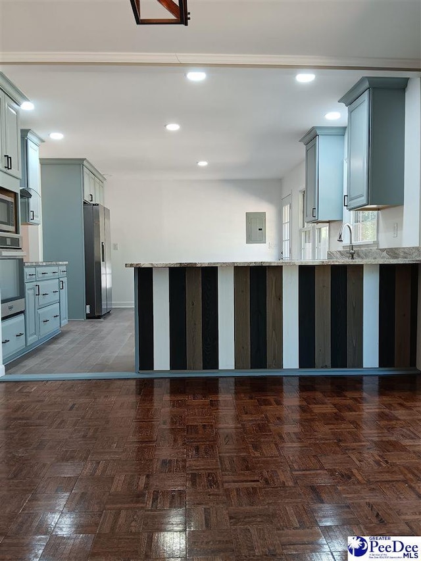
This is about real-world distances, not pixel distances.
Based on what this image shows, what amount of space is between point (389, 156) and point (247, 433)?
276 centimetres

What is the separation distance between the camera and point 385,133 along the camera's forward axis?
13.2 ft

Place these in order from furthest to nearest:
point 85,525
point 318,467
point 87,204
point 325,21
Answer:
1. point 87,204
2. point 325,21
3. point 318,467
4. point 85,525

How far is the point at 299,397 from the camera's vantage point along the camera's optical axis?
3107mm

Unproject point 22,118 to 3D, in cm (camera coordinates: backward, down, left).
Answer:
(-525, -178, 207)

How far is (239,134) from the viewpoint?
6.01 m

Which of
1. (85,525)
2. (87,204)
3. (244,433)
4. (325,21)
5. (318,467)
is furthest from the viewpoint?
(87,204)

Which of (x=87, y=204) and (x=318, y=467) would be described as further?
(x=87, y=204)

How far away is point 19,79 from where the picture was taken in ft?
13.4

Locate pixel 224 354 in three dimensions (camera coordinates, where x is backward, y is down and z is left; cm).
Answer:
(-375, 59, -11)

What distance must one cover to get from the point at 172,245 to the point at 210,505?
7886mm

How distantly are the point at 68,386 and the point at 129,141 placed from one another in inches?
152

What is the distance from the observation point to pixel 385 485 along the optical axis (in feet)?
6.17

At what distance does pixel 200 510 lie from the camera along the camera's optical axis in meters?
1.71

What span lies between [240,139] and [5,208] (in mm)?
3281

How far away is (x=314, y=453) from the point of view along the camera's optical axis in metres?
2.20

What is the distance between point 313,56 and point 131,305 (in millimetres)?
6581

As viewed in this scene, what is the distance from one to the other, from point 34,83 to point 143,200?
5.15 m

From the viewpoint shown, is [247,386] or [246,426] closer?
[246,426]

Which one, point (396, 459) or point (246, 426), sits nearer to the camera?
point (396, 459)

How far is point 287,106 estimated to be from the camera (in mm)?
4859

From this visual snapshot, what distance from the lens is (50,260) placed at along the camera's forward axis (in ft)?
24.0

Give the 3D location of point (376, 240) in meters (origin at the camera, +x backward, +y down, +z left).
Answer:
(-4.63, -0.39, -1.61)
